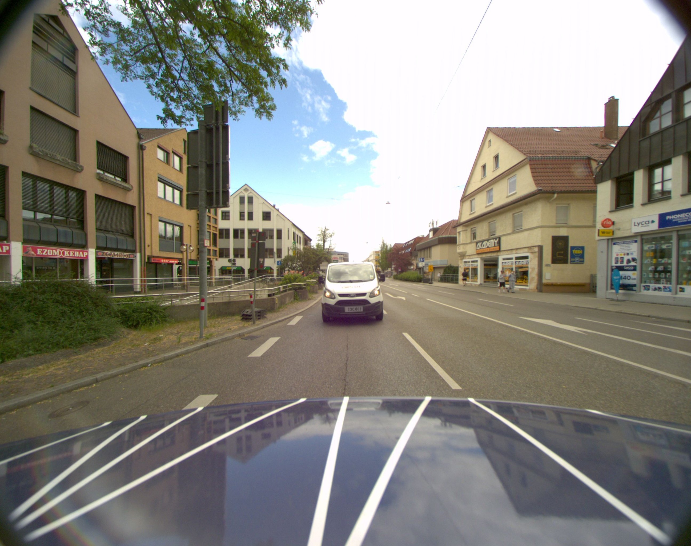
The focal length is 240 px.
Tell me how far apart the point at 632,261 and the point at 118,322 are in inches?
815

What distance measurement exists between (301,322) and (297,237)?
40589 millimetres

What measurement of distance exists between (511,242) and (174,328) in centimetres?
2346

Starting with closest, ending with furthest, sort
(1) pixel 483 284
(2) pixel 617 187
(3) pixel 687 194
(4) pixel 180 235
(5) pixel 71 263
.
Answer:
(3) pixel 687 194, (2) pixel 617 187, (5) pixel 71 263, (4) pixel 180 235, (1) pixel 483 284

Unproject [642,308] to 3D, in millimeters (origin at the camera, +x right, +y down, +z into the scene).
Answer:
(12873, 1407, 10567)

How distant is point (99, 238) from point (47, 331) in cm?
1439

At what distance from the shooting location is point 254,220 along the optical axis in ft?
139

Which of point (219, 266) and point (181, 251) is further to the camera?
point (219, 266)

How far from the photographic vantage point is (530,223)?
18.3 metres

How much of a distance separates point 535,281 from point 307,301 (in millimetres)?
16501

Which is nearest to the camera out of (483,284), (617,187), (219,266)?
(617,187)

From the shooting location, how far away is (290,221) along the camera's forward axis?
42820 mm

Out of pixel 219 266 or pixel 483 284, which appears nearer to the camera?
pixel 483 284

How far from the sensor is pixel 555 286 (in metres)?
17.2

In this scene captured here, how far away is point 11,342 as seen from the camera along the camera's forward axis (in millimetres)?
4328

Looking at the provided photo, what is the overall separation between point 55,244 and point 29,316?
483 inches

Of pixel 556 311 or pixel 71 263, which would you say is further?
pixel 71 263

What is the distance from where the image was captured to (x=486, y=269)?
27.2 metres

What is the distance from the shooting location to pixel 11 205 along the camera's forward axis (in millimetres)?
11075

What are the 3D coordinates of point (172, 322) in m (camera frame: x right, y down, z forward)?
(-5.24, 1.41, 7.31)

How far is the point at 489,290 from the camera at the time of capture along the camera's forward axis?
67.4 ft

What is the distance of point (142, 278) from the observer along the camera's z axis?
1805 cm

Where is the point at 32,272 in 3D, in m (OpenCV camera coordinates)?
(-17.71, -0.19, 13.67)
